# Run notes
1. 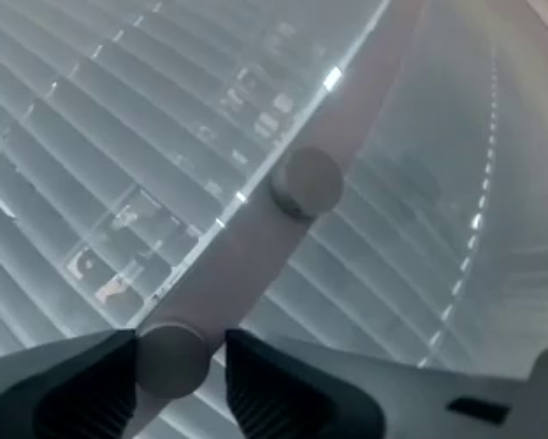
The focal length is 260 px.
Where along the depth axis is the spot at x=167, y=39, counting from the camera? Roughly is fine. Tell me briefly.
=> Approximately 16 cm.
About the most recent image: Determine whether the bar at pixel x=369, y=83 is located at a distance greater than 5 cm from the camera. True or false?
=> True.
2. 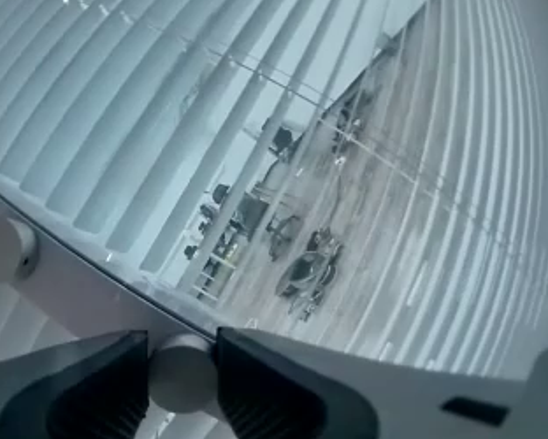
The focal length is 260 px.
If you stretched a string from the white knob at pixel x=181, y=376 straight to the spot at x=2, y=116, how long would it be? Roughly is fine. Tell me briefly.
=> Straight line: 19 cm.
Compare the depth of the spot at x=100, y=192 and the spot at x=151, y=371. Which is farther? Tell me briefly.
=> The spot at x=100, y=192, it's more distant.
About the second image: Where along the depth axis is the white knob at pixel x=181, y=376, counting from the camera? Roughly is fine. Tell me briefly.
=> About 9 cm from the camera.
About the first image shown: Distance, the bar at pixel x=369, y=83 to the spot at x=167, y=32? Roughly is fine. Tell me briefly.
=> Just about 15 cm.
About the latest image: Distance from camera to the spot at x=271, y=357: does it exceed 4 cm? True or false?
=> True.
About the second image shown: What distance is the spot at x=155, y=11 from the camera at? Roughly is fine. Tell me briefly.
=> About 14 cm from the camera.
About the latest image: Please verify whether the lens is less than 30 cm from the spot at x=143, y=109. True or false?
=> True.
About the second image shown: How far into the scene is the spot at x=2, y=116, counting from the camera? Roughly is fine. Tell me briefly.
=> The camera is 10 cm from the spot at x=2, y=116.
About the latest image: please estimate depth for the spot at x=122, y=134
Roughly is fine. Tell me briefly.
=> Approximately 13 cm.
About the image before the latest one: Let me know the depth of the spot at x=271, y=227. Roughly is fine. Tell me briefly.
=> 11 cm from the camera.
